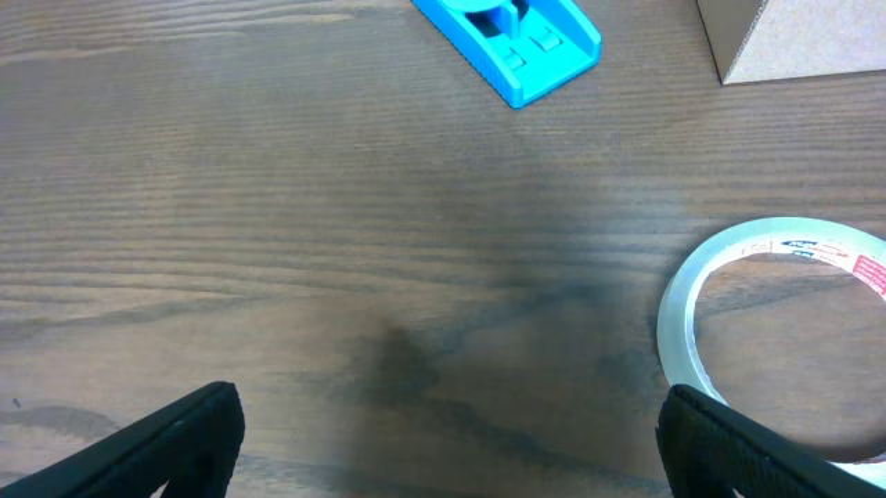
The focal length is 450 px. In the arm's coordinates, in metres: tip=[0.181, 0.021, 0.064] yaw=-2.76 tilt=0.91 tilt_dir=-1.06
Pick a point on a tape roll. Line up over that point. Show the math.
Tape roll: pixel (817, 240)
Spot straight below the gripper: (476, 431)
Error right in the picture: about 0.127 m
Error up in the picture: about 0.063 m
Picture right, in the arm's axes = (cos(yaw), sin(yaw)) = (cos(-2.76), sin(-2.76)) = (-0.928, -0.372)
Picture up, in the arm's axes = (-sin(yaw), cos(yaw)) = (0.372, -0.928)
Move = error right * picture right + error up * picture up = 0.127 * (-0.928, -0.372) + 0.063 * (0.372, -0.928) = (-0.094, -0.106) m
New position = tip + move = (0.181, 0.021) + (-0.094, -0.106) = (0.087, -0.085) m
Length of the move = sqrt((-0.094)^2 + (-0.106)^2) = 0.142 m
Lined up before moving (within 0.02 m)? 0.142 >= 0.02, so no
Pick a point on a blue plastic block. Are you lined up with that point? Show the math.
Blue plastic block: pixel (530, 40)
Spot straight below the gripper: (476, 431)
Error right in the picture: about 0.033 m
Error up in the picture: about 0.183 m
Picture right, in the arm's axes = (cos(yaw), sin(yaw)) = (cos(-2.76), sin(-2.76)) = (-0.928, -0.372)
Picture up, in the arm's axes = (-sin(yaw), cos(yaw)) = (0.372, -0.928)
Move = error right * picture right + error up * picture up = 0.033 * (-0.928, -0.372) + 0.183 * (0.372, -0.928) = (0.037, -0.182) m
New position = tip + move = (0.181, 0.021) + (0.037, -0.182) = (0.218, -0.161) m
Length of the move = sqrt(0.037^2 + (-0.182)^2) = 0.186 m
Lined up (within 0.02 m)? 0.186 >= 0.02, so no
